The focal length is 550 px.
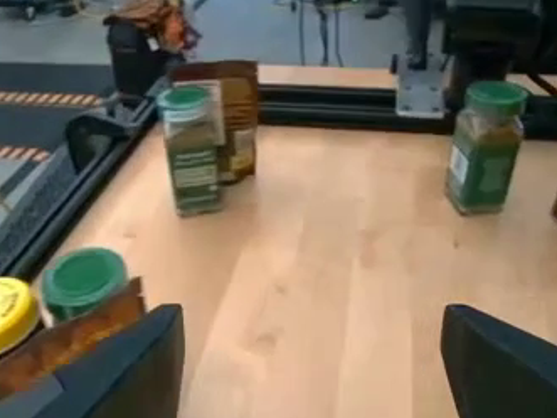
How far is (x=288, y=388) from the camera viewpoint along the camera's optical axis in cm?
34.3

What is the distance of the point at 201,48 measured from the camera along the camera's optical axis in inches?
125.43

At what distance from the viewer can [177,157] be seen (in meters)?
0.466

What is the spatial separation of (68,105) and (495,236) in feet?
8.291

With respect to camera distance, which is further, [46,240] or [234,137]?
[234,137]

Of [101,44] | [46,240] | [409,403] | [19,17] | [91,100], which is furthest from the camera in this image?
[19,17]

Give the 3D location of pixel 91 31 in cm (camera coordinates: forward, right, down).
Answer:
(349.3, -119.1, -112.6)

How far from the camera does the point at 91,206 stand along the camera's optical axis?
51.7 cm

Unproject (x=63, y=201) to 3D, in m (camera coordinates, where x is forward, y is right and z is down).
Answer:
(0.495, -0.198, -0.007)

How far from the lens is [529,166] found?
54.8 centimetres

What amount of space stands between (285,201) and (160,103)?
0.144 meters

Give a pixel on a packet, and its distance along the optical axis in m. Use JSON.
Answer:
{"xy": [241, 101], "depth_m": 0.495}

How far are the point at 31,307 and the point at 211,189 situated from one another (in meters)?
0.242

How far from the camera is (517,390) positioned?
0.079 metres

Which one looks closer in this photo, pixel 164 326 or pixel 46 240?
pixel 164 326

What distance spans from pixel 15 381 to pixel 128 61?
2.492 metres

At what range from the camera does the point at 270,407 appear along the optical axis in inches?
13.04

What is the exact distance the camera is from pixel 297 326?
1.269 ft
